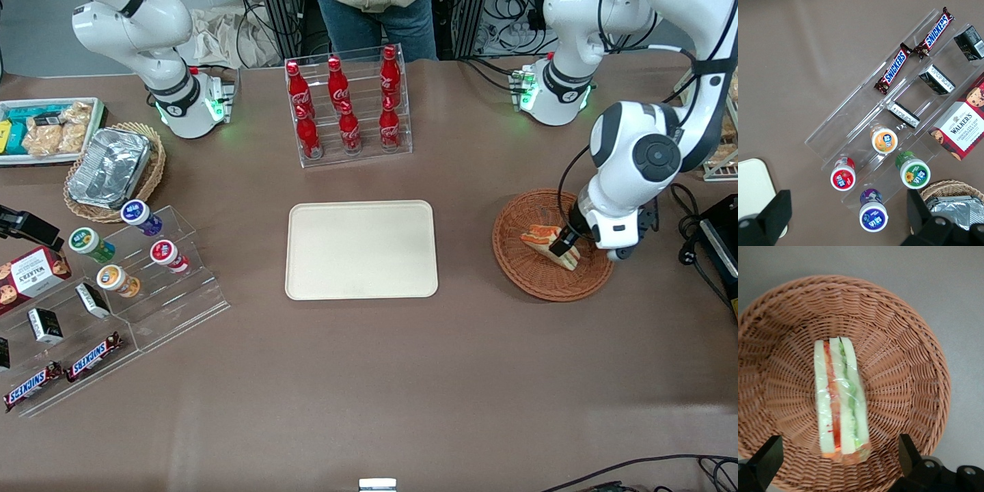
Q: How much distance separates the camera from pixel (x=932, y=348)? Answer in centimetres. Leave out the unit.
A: 22.8
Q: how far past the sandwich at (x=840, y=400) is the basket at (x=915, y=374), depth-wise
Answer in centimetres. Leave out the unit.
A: 6.8
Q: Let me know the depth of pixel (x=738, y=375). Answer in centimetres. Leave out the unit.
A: 26.2
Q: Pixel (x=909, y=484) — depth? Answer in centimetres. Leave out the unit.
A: 8.2
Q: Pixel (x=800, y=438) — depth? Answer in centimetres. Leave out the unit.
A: 30.1
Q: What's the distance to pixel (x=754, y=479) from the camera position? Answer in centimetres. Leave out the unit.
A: 8.8
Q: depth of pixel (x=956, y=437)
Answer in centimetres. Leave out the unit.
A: 30.2
